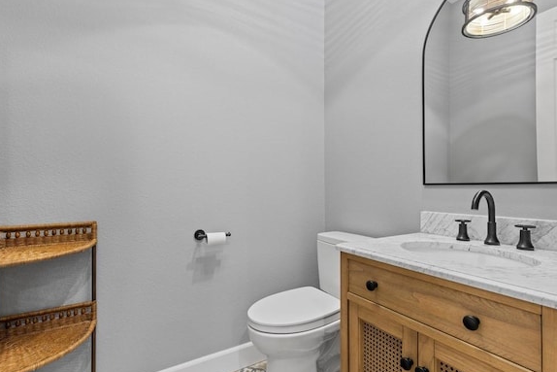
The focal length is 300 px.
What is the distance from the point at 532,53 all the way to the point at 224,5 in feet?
5.02

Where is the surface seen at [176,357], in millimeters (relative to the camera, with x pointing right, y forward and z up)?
(-550, 1637, -926)

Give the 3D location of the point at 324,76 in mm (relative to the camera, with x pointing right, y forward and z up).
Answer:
(332, 2158, 783)

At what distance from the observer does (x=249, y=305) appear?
1861 mm

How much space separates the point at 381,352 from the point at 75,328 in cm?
129

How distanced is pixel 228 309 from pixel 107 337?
618mm

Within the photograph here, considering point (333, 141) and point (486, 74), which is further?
point (333, 141)

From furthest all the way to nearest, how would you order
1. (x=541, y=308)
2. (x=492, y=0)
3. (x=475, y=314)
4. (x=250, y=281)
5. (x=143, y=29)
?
1. (x=250, y=281)
2. (x=143, y=29)
3. (x=492, y=0)
4. (x=475, y=314)
5. (x=541, y=308)

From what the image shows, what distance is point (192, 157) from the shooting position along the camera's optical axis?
167 centimetres

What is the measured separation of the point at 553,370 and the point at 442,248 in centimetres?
64

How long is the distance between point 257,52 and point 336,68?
0.55m

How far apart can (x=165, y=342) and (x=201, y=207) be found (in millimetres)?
731

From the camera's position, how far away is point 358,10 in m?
1.89

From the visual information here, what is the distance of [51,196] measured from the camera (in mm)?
1362

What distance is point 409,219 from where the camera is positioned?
5.19ft

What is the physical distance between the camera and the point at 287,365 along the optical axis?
4.70ft

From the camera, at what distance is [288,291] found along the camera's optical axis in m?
1.75

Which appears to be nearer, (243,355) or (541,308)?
(541,308)

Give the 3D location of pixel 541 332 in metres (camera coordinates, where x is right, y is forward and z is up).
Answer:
(0.59, 0.66, -0.33)

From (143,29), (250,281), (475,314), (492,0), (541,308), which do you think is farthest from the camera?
(250,281)

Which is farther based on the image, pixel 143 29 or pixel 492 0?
pixel 143 29

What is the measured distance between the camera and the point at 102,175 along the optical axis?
1.46 m

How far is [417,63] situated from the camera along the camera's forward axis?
1.55 m
